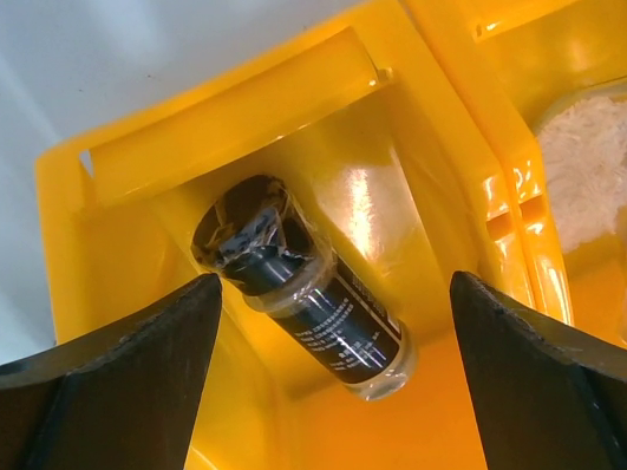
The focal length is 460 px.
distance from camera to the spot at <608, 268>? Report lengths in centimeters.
22.5 cm
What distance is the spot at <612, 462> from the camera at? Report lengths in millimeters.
62 mm
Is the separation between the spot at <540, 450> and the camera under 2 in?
No
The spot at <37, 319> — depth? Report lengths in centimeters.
20.4 cm
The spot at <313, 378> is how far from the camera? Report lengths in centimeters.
24.1 cm
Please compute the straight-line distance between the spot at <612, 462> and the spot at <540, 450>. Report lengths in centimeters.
2.1 cm
